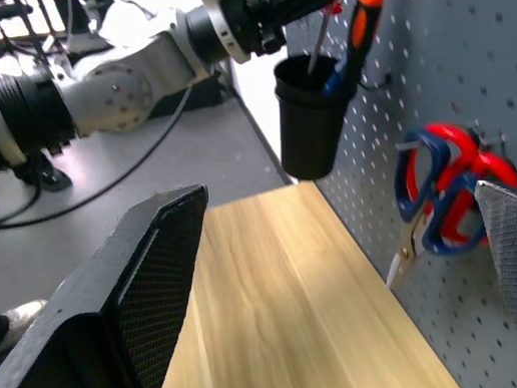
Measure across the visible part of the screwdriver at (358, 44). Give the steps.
Actual size ≈ 2.0 cm
Opposite edges: (347, 40), (370, 48)
Apparent size = √((370 - 347)² + (48 - 40)²) = 24 px
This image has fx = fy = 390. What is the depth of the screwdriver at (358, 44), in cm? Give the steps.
Distance = focal length · actual size / apparent size = 390 · 2.0 / 24 = 32.5 cm
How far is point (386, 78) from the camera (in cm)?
38.3
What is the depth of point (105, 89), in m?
0.30
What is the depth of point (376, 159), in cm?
47.0
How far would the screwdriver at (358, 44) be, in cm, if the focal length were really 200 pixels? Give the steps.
Distance = focal length · actual size / apparent size = 200 · 2.0 / 24 = 16.7 cm
